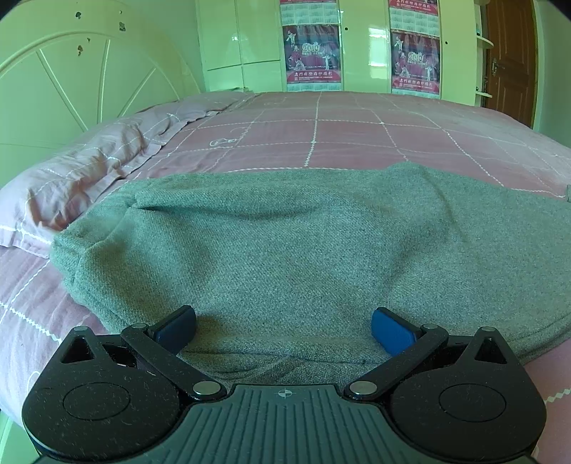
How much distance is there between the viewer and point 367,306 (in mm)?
141

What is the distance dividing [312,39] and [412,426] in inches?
76.50

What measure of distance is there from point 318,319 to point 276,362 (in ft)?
0.108

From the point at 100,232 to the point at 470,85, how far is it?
2.273 meters

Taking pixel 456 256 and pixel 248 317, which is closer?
pixel 248 317

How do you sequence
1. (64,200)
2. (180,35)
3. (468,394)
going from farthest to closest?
(180,35) → (64,200) → (468,394)

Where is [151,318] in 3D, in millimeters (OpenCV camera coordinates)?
(-71, 36, 126)

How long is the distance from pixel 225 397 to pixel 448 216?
226 millimetres

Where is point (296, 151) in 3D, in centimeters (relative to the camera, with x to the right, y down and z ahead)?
(1.8, -15.6, 40.4)

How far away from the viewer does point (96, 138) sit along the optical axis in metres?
0.473

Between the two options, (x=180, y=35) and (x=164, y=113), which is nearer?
(x=164, y=113)

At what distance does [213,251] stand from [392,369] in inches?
5.50

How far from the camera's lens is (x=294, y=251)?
0.180 meters

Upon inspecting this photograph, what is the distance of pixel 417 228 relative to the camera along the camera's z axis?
19.4cm

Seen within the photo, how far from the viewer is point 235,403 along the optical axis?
0.057 metres

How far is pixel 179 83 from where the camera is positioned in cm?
118.9

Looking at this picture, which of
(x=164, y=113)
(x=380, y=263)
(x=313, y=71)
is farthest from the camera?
(x=313, y=71)

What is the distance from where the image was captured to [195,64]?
139.2 centimetres

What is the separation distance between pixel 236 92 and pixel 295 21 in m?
0.812

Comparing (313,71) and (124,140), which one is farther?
(313,71)

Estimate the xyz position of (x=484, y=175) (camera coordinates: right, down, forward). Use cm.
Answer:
(31.8, -12.0, 33.0)

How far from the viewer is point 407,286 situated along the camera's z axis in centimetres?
14.9

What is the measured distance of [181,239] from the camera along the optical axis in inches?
6.99
